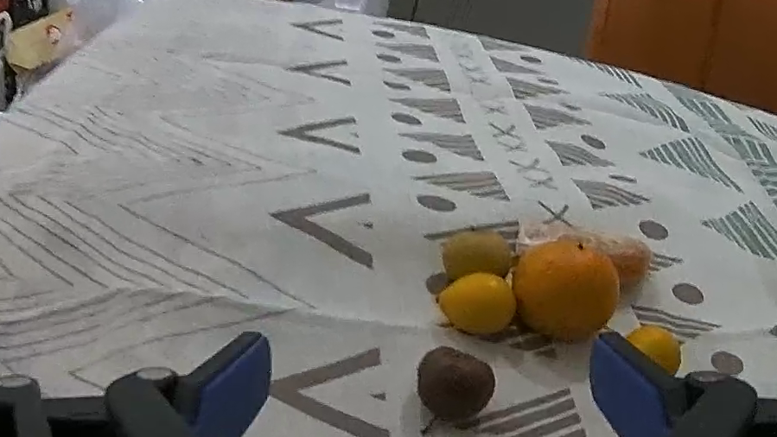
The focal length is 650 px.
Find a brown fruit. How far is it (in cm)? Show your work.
Location: (456, 383)
Edge pixels: (418, 368), (488, 403)
Size in the image = sqrt((488 - 418)^2 + (403 - 368)^2) = 78 px
Real size ≈ 2.5 cm
Depth = focal length * real size / size in the image = 650 * 2.5 / 78 = 20.8 cm
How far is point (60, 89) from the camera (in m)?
0.307
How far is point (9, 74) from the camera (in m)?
1.339
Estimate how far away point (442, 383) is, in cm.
19.4
